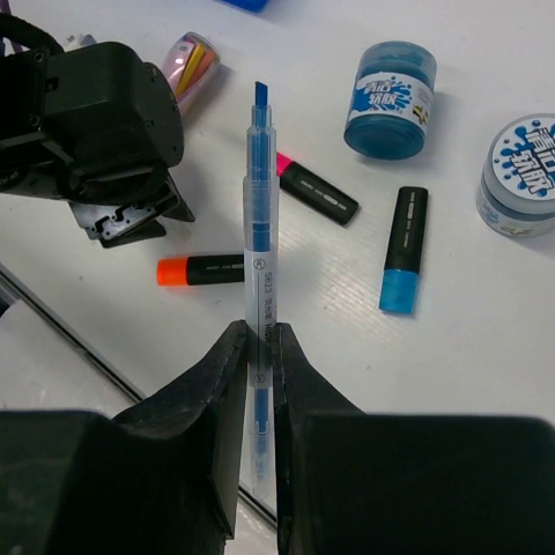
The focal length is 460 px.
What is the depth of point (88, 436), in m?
0.033
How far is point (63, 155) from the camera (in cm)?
23.8
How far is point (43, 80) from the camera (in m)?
0.223
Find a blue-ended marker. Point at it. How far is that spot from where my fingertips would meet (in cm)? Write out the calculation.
Where the fingertips would meet: pixel (260, 332), depth ≈ 14.9 cm
Blue-ended marker: pixel (411, 213), depth ≈ 36.5 cm
Forward = object depth − fingertip depth = 36.5 − 14.9 = 21.6 cm
Right of the fingertips ≈ 11.2 cm
Down from the fingertips ≈ -6.8 cm
Distance = √(forward² + right² + down²) = √(21.6² + 11.2² + (-6.8)²) = 25.3 cm
